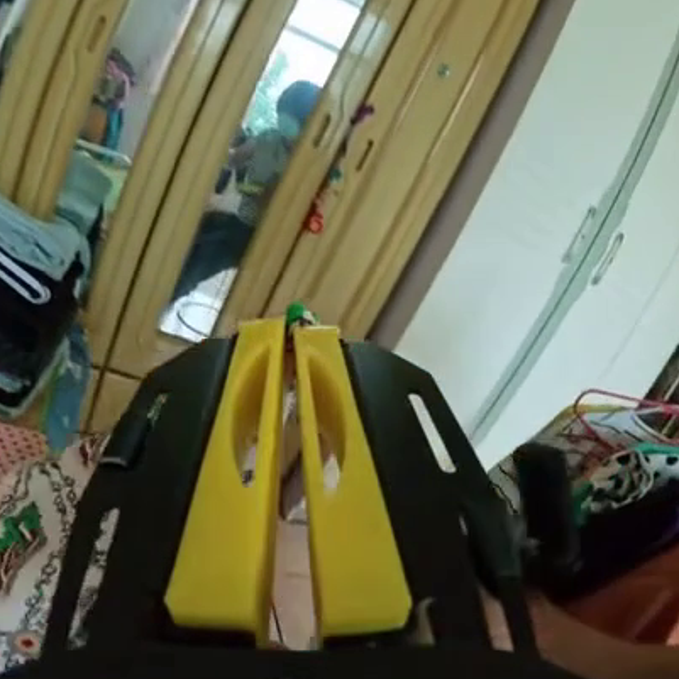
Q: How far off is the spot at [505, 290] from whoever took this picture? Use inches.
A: 66.8 inches
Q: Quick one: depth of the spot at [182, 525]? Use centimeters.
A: 7.0 centimeters
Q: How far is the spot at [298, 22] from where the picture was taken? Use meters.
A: 1.396 meters
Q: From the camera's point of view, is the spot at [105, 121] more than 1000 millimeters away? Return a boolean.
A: True
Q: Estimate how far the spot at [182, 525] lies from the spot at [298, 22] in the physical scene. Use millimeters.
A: 1721 millimeters
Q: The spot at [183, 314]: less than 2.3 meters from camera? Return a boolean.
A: True
